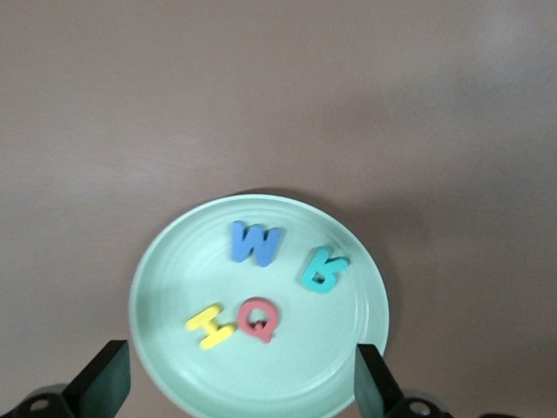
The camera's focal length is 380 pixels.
**Question:** Please give distance of the surface at [173, 7] from the surface at [524, 25]. [meters] A rough figure will do. Number only.
**Answer:** 0.25

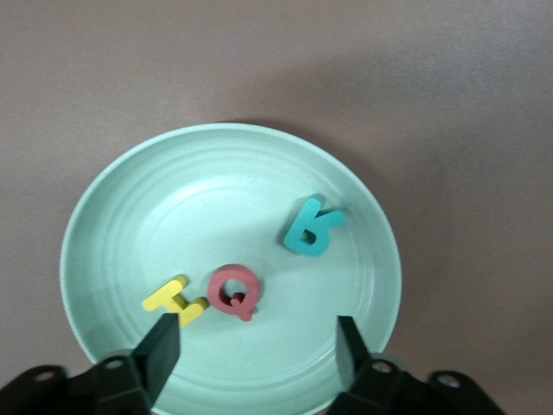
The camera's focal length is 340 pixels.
**Question:** Please give distance of the surface at [167, 193] from the surface at [124, 323]. [meters] A rough figure will do. Number only.
**Answer:** 0.09

